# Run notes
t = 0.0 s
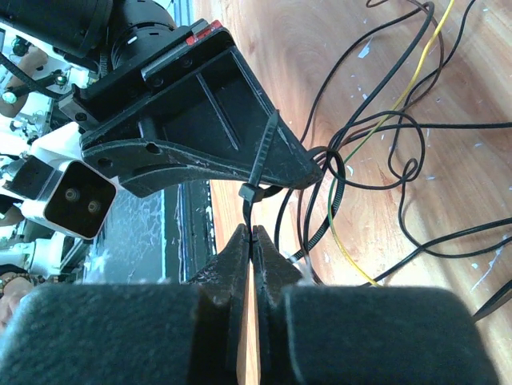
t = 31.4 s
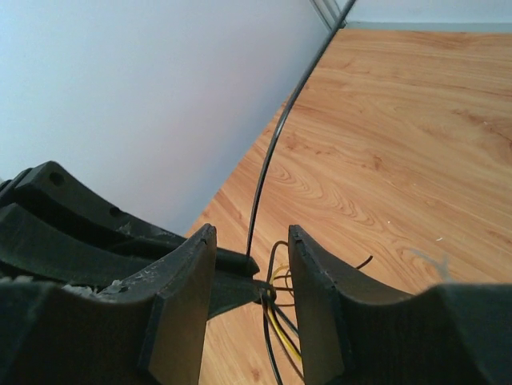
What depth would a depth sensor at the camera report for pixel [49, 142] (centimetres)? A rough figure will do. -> It's 51 centimetres away.
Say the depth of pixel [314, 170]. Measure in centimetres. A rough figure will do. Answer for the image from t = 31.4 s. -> About 54 centimetres.
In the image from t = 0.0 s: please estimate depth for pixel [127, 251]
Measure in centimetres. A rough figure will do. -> The camera is 56 centimetres from pixel [127, 251].
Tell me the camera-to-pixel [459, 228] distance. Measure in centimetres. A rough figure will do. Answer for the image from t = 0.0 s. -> I'd estimate 17 centimetres.
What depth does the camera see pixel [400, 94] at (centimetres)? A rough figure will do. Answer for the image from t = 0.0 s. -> Roughly 22 centimetres from the viewpoint.
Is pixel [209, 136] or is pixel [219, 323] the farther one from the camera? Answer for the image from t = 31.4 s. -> It would be pixel [209, 136].
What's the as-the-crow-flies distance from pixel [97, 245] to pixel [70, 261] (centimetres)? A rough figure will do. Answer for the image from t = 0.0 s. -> About 21 centimetres apart.
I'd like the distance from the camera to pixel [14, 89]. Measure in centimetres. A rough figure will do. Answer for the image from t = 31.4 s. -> Around 46 centimetres.
